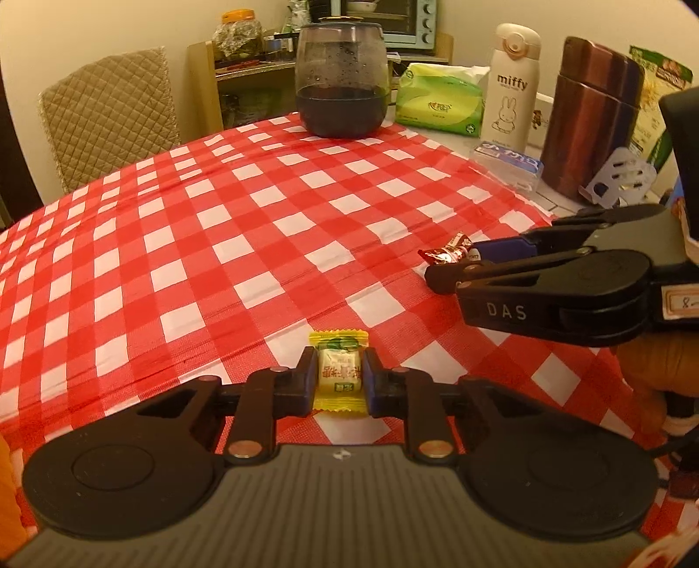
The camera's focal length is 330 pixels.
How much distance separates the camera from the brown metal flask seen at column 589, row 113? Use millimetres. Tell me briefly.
Estimated at 250 mm.
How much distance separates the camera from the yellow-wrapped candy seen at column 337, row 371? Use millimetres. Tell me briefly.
Estimated at 141 mm.
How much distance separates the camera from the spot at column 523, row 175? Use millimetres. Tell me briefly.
Estimated at 303 mm.
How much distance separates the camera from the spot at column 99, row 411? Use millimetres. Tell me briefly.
Estimated at 141 mm.
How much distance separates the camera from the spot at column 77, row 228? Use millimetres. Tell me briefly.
Estimated at 278 mm.
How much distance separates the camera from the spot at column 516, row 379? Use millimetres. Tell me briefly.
Estimated at 160 mm.
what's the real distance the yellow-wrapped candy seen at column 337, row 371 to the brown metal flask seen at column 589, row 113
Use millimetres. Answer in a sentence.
The distance is about 376 mm.
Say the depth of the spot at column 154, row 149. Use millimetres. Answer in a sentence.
It's roughly 848 mm from the lens.
